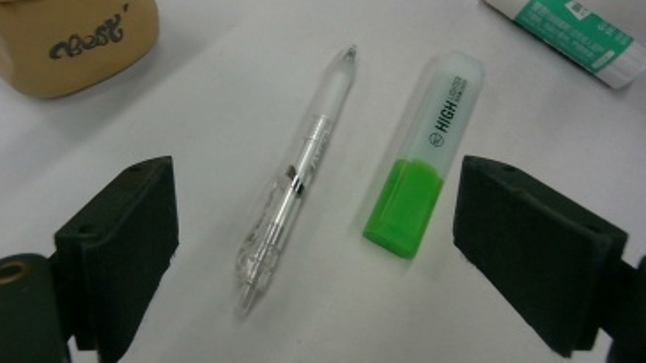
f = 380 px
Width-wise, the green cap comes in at 0.02m.
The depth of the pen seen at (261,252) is 0.16m.
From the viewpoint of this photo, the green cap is 0.17m away.
